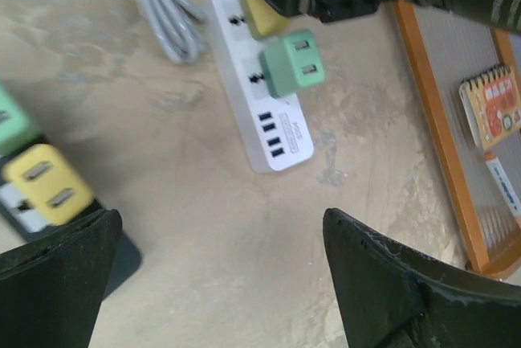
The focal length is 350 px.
**Question:** If the green plug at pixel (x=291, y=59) were moved farther out on its current side of the gripper, which way would it go in the image, left or right?
**Answer:** right

**Question:** Going from the bottom of the image toward the top, which do you get to later: the white power strip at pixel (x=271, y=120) or the green plug?
**Answer:** the green plug

**Question:** If the photo were a map with north at the top, would the green plug be south of the white power strip?
**Answer:** no

**Question:** If the gripper moves right in the camera's view, relative to the green plug is it heading away from it or toward it?
**Answer:** toward it

